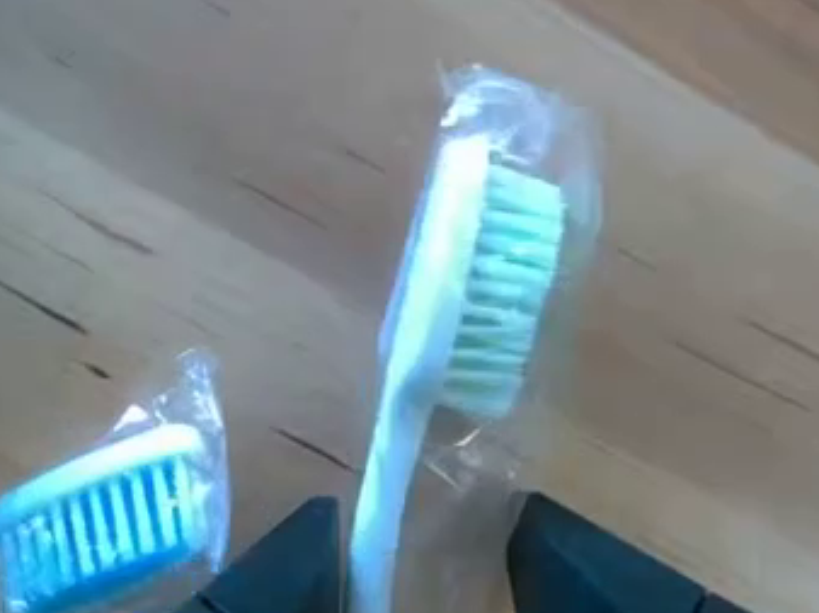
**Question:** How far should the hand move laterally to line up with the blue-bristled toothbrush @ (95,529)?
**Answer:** Should be 4.2 centimeters to the left.

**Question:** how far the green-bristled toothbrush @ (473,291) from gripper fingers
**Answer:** Looks like 3.4 centimeters.

